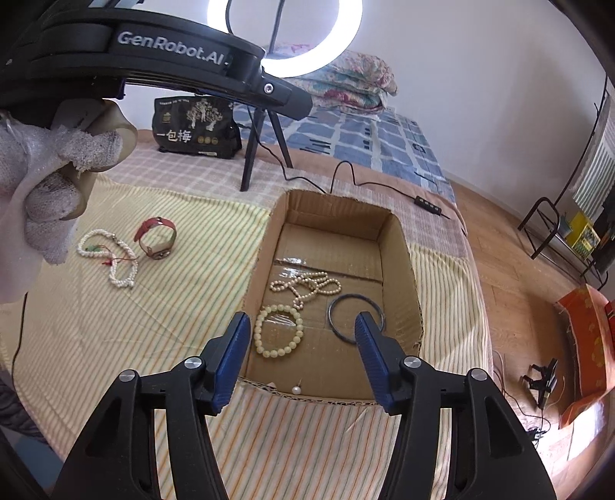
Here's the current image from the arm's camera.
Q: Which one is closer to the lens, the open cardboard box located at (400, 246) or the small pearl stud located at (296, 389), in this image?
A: small pearl stud
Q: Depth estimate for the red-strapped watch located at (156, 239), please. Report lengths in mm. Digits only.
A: 316
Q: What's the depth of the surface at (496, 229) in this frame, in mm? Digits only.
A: 1143
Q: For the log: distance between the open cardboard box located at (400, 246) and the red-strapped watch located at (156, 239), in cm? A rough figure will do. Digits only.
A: 36
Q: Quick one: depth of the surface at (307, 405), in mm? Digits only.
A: 206
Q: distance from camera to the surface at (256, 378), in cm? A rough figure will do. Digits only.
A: 21
